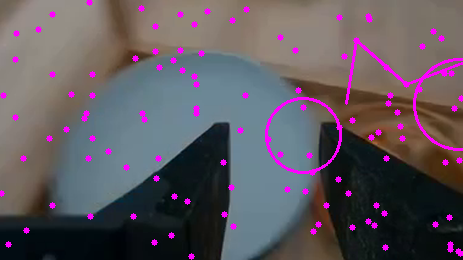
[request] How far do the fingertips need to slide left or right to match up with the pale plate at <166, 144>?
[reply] left 0.077 m
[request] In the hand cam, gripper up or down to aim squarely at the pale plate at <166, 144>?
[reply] down
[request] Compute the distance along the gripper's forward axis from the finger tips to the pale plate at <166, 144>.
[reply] about 0.203 m
